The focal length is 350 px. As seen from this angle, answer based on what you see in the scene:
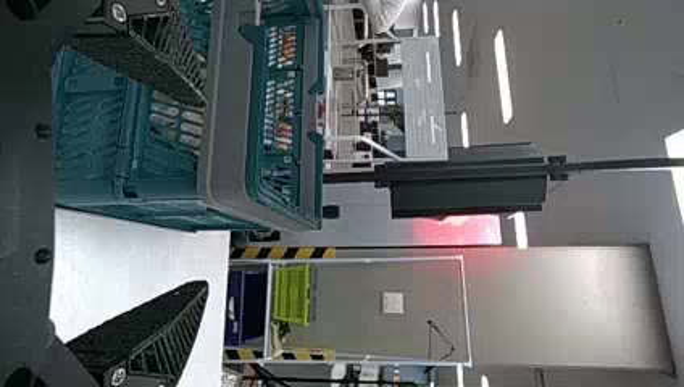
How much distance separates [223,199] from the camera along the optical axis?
13.02 inches

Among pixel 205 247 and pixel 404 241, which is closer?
pixel 205 247

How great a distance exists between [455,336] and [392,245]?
2.173 ft

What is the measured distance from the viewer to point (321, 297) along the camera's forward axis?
2283 millimetres

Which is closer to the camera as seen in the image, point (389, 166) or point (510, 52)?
point (389, 166)

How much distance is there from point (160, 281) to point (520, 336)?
6.997 ft

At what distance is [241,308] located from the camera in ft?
5.847

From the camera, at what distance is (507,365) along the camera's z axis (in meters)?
2.045

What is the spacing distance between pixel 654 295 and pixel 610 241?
49.4 cm

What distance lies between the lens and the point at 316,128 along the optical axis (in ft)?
2.270

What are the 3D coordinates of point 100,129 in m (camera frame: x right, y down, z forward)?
(-0.262, -0.066, 0.370)

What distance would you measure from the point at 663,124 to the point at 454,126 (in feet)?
16.380

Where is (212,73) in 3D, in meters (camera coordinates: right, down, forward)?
(-0.134, -0.118, 0.346)

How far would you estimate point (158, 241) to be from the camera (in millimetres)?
560

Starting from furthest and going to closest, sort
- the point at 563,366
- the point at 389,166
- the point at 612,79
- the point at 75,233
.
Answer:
the point at 612,79 > the point at 563,366 > the point at 389,166 > the point at 75,233

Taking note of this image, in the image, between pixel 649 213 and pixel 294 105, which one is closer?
pixel 294 105

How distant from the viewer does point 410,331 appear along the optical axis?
2152mm

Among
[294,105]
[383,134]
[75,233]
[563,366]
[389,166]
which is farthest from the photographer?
[383,134]

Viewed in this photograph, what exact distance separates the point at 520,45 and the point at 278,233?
3.571 meters

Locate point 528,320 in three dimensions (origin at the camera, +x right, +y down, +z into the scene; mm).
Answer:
(1084, 768, 2082)

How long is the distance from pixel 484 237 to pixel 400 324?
2.542 ft

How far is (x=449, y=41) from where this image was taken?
6760 millimetres

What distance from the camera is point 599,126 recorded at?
2558 millimetres
